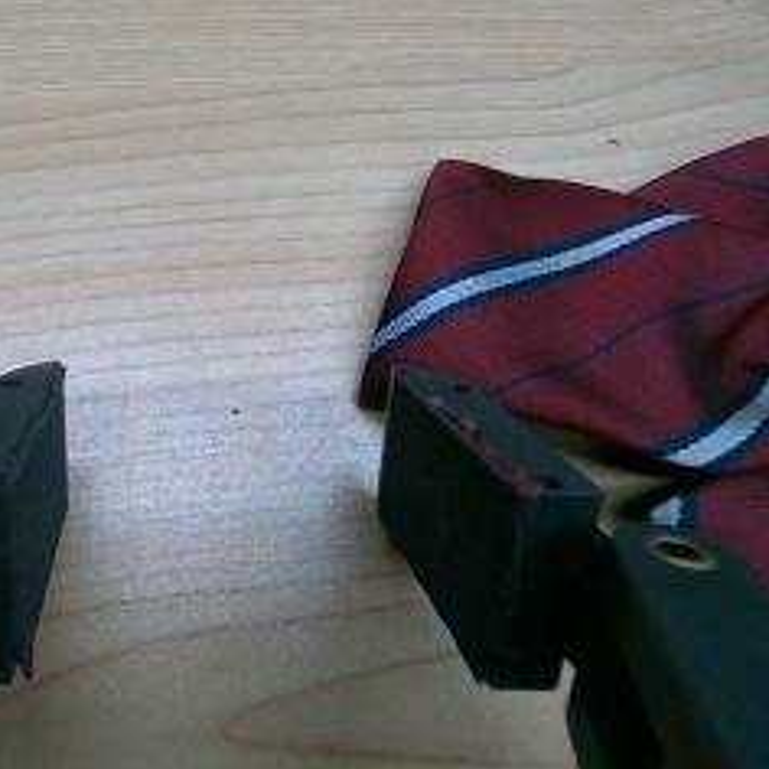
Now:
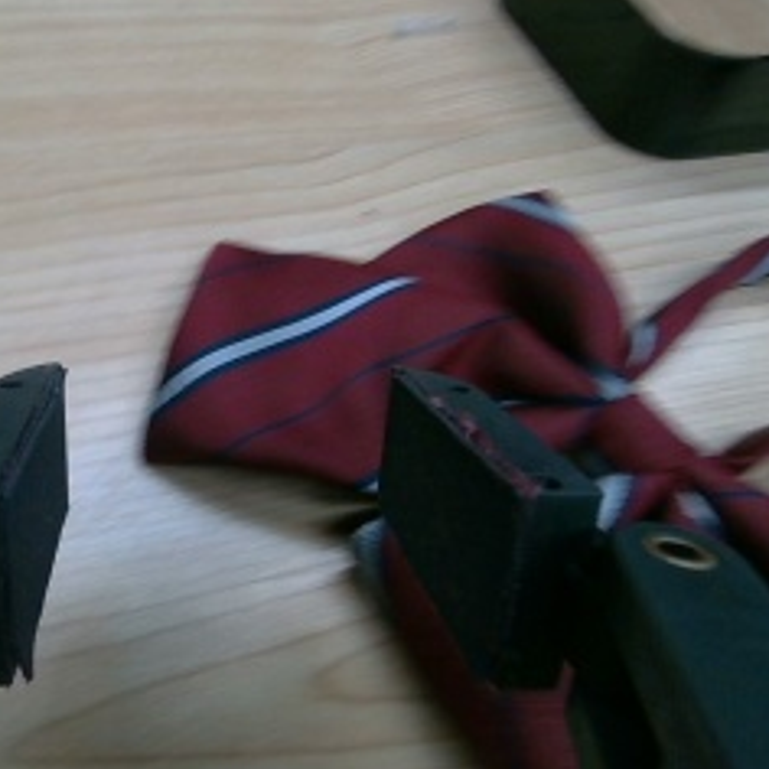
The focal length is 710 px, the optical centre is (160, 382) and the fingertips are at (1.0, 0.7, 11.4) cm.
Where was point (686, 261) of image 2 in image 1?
out of view
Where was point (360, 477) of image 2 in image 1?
[660, 442]
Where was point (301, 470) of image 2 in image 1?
[581, 427]
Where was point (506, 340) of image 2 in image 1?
out of view
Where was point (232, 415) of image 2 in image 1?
[481, 358]
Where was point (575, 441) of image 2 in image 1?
out of view
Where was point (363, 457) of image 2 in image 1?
[666, 419]
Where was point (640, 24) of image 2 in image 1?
out of view
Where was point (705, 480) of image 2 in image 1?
out of view
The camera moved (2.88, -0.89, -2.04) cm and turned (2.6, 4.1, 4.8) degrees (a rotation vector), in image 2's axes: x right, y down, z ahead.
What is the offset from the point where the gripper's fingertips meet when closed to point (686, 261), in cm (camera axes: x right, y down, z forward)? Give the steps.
Match in image 1: out of view, so can't triangulate
Depth ≈ 17.3 cm
Right of the camera ≈ 13.0 cm
Down from the camera ≈ -3.0 cm
Offset = (right, down, depth) − fingertips = (13.0, -3.0, 17.3) − (1.0, 0.7, 11.4) = (12.0, -3.7, 5.9) cm
Between the fingers? no
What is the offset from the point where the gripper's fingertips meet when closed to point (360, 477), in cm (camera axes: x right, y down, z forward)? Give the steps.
Match in image 1: (660, 442)
Lens distortion: small
Without the rotation = (660, 442) rotated by (-2.6, -4.1, -4.8) degrees = (593, 433)
Disparity in x = 593 − 360 = 233 px
Pixels from centre = 593 − 160 = 433 px
Depth = (focal length × move right − pixels from centre × move ahead) / disparity = (710 × 2.88 − 433 × (-2.04)) / 233 = (2044.8 − (-883.32)) / 233 = 2928.12 / 233 = 12.6 cm
Right of the camera = (x − centre x) × depth / focal length = (360 − 160) × 12.6 / 710 = 3.5 cm
Down from the camera = (y − centre y) × depth / focal length = (477 − 382) × 12.6 / 710 = 1.7 cm
Offset = (right, down, depth) − fingertips = (3.5, 1.7, 12.6) − (1.0, 0.7, 11.4) = (2.5, 1.0, 1.2) cm
Between the fingers? maybe
